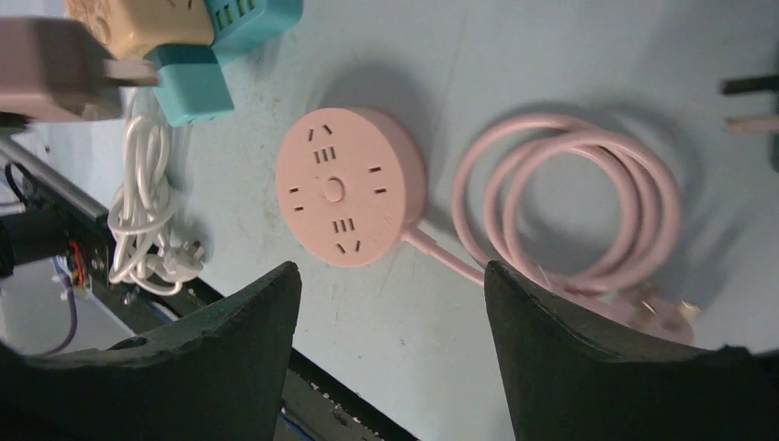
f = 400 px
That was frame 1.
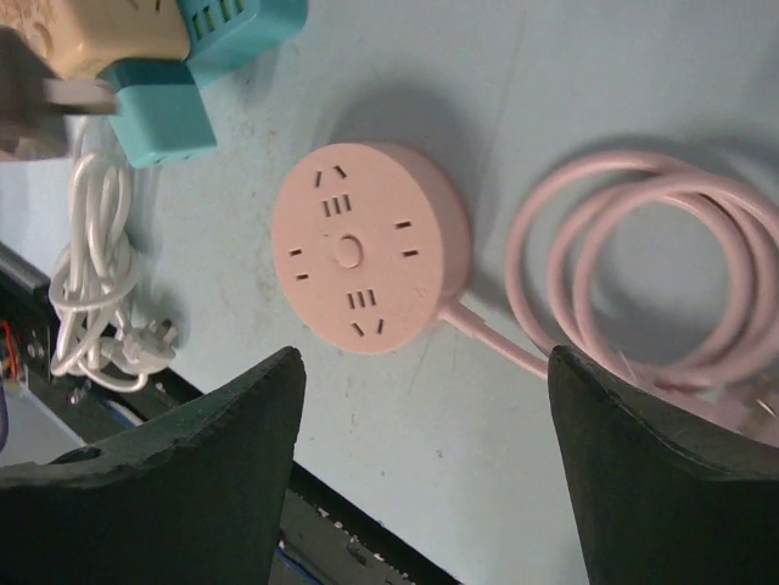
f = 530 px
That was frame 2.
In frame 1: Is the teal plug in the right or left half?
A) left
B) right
A
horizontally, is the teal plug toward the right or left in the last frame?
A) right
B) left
B
